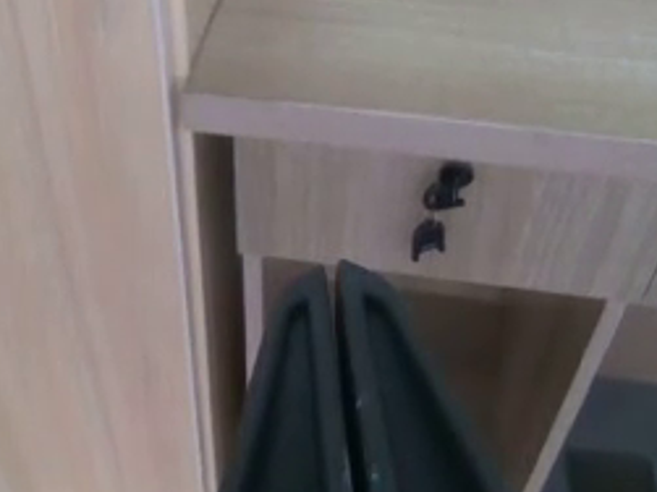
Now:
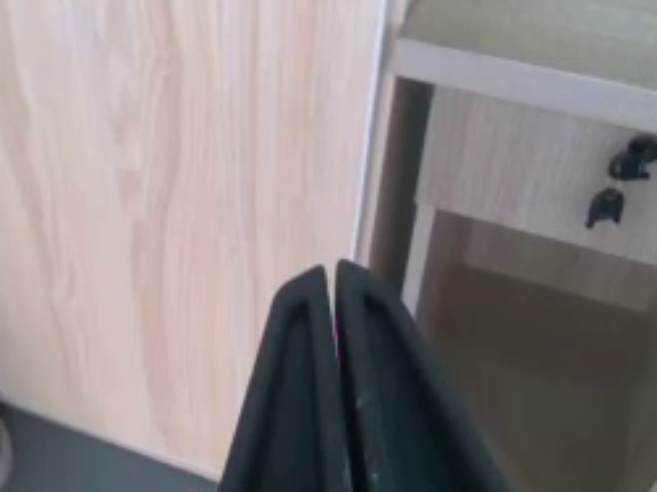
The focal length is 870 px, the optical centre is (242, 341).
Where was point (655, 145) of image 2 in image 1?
[465, 171]
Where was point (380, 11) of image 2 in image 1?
[161, 68]
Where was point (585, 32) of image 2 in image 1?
[378, 63]
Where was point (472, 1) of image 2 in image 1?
[260, 42]
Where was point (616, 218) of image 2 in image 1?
[440, 247]
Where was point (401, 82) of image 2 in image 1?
[199, 137]
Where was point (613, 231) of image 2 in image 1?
[440, 259]
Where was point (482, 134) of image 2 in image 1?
[293, 179]
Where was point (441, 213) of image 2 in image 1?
[267, 260]
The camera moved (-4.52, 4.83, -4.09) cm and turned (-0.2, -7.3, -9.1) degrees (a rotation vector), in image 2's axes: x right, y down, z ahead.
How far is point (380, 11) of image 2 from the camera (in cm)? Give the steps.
In image 1: (161, 68)
Lens distortion: small
Without the rotation = (161, 68) rotated by (0.2, 7.3, 9.1) degrees = (316, 64)
Shift in x = 316 − 380 = -64 px
Pixels from centre = 316 − 242 = 74 px
Depth = (focal length × move right − pixels from centre × move ahead) ÷ shift = (870 × (-4.52) − 74 × (-4.09)) ÷ (-64) = (-3932.4 − (-302.66)) ÷ (-64) = -3629.74 ÷ (-64) = 56.7 cm
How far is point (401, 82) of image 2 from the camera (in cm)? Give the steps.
In image 1: (199, 137)
Lens distortion: small
Without the rotation = (199, 137) rotated by (0.2, 7.3, 9.1) degrees = (343, 138)
Shift in x = 343 − 401 = -58 px
Pixels from centre = 343 − 242 = 101 px
Depth = (focal length × move right − pixels from centre × move ahead) ÷ shift = (870 × (-4.52) − 101 × (-4.09)) ÷ (-58) = (-3932.4 − (-413.09)) ÷ (-58) = -3519.31 ÷ (-58) = 60.7 cm
